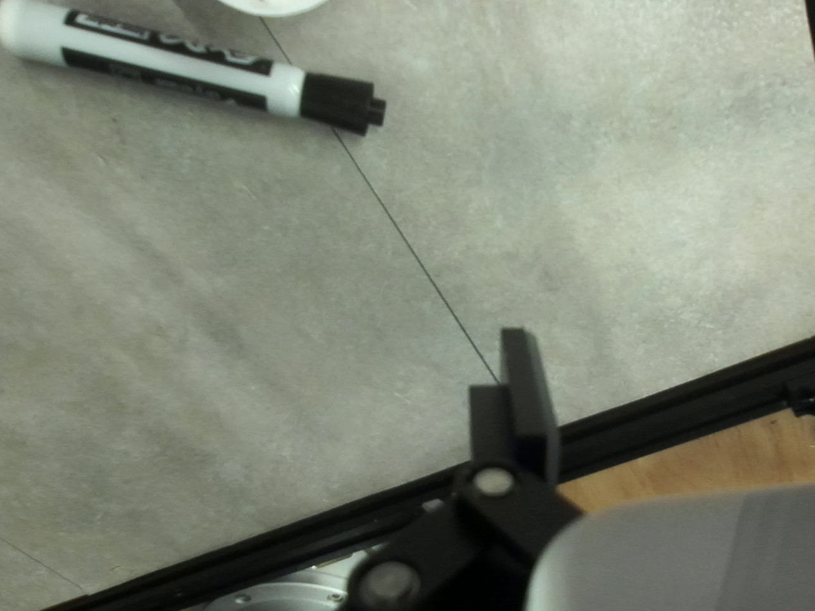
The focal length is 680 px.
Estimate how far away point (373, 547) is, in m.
0.366
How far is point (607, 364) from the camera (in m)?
0.307
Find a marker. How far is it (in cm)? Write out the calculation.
Pixel: (176, 64)
Edges: (184, 91), (195, 41)
Apparent span = sqrt((195 - 184)^2 + (91 - 41)^2) = 51 px
True span ≈ 1.5 cm
Distance = focal length * true span / apparent span = 680 * 1.5 / 51 = 20.0 cm
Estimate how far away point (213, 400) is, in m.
0.308
